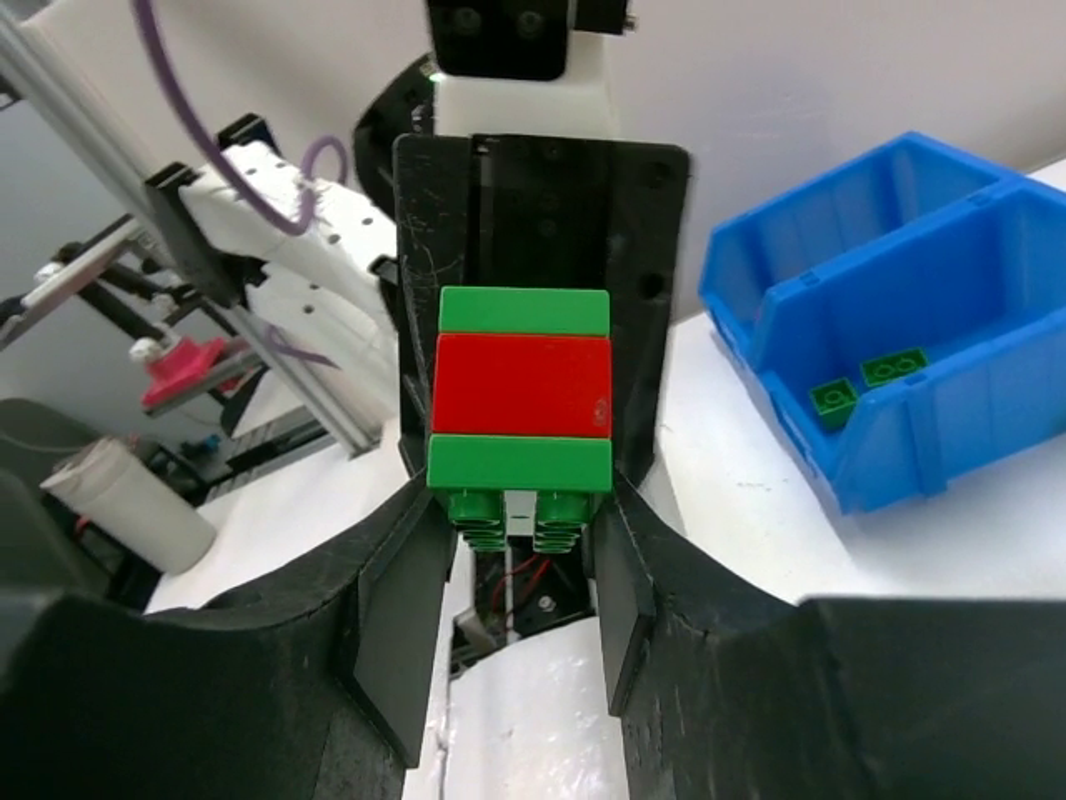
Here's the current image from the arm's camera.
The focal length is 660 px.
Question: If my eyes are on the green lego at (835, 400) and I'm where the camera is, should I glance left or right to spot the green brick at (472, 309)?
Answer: left

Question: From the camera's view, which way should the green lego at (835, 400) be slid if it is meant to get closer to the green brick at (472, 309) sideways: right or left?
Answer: left

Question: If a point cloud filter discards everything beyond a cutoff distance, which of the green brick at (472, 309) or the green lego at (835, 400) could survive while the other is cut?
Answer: the green brick

